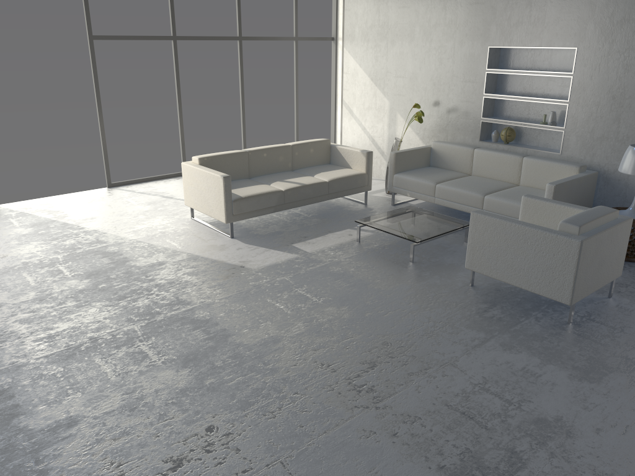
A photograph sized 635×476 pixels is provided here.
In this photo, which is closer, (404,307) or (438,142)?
(404,307)

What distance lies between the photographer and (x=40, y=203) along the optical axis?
6127 mm

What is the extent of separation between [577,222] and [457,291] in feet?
3.16

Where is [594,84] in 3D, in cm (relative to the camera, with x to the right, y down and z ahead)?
(251, -139, 498)

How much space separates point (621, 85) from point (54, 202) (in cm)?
585

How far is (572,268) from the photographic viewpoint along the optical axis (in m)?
3.40

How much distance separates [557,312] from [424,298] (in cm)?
89

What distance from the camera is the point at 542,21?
5.21 m

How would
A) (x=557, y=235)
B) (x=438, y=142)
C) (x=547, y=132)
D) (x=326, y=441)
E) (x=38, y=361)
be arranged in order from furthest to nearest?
(x=438, y=142), (x=547, y=132), (x=557, y=235), (x=38, y=361), (x=326, y=441)

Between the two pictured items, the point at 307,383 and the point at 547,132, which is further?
the point at 547,132

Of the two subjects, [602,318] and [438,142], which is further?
[438,142]

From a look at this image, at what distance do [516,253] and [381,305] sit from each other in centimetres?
97

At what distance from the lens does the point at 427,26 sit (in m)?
6.22

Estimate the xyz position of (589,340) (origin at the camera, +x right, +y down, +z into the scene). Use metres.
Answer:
(1.67, 0.63, 3.37)

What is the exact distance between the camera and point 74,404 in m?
2.76

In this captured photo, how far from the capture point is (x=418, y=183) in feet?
18.8

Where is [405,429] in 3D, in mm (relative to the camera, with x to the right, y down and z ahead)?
(417, 903, 2597)

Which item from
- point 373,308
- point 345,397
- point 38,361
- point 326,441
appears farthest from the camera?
point 373,308

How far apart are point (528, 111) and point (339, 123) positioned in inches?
141

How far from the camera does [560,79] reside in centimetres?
541

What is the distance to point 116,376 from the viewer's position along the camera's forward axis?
2.99 metres

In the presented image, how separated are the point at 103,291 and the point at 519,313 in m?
2.93

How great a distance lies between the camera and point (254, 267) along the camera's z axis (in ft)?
14.5
